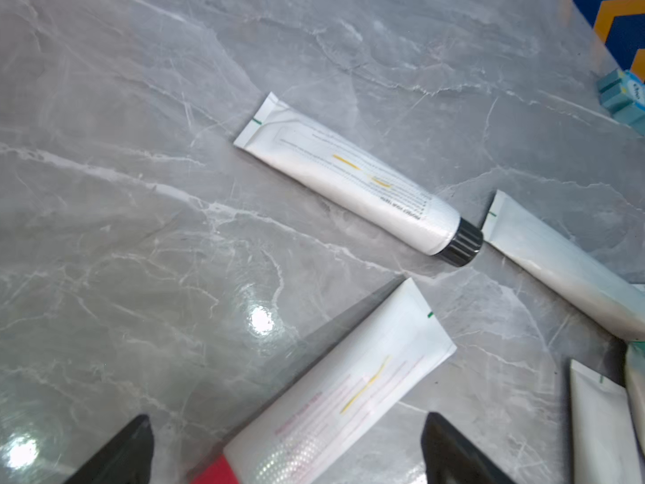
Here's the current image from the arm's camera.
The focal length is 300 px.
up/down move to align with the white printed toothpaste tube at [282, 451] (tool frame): Down 3 cm.
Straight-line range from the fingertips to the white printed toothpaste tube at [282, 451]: 4 cm.
